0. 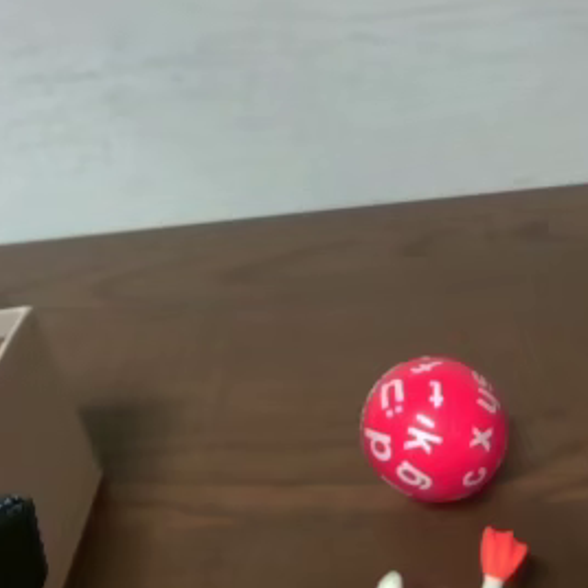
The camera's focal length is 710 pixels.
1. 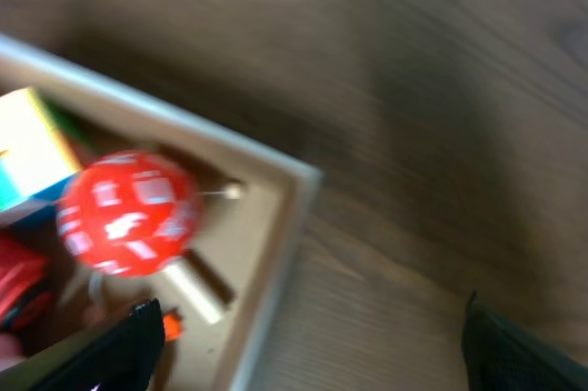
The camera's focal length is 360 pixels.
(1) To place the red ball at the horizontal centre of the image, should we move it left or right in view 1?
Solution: right
